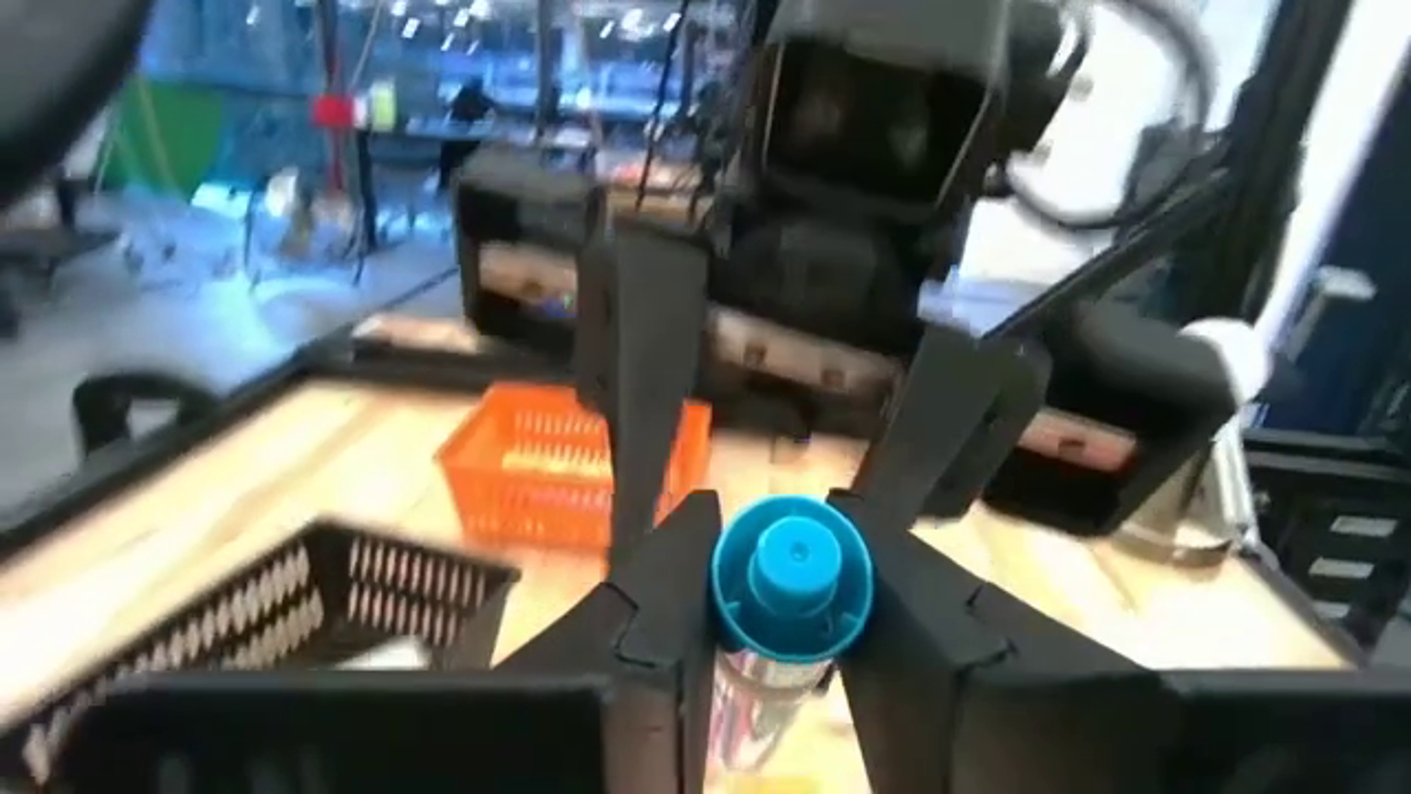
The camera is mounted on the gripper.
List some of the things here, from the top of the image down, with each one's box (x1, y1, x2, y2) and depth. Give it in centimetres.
black plastic basket: [1248, 452, 1411, 648]; 58.0 cm
black plastic basket: [0, 521, 518, 783]; 34.4 cm

